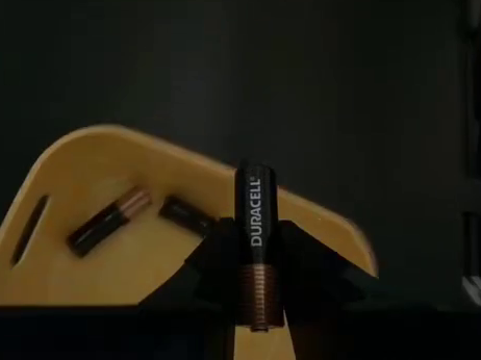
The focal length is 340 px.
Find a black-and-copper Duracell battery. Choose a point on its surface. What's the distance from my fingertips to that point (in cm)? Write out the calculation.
Where the fingertips would meet: pixel (254, 234), depth ~ 11.0 cm
Black-and-copper Duracell battery: pixel (256, 207), depth ~ 9.5 cm
Ahead = object depth - fingertip depth = 9.5 - 11.0 = -1.5 cm
Right of the fingertips ~ -0.1 cm
Down from the fingertips ~ -1.0 cm
Total distance = sqrt(ahead**2 + right**2 + down**2) = sqrt((-1.5)**2 + (-0.1)**2 + (-1.0)**2) = 1.8 cm
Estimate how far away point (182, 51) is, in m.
0.215
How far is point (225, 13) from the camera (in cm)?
22.5
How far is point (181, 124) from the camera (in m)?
0.210
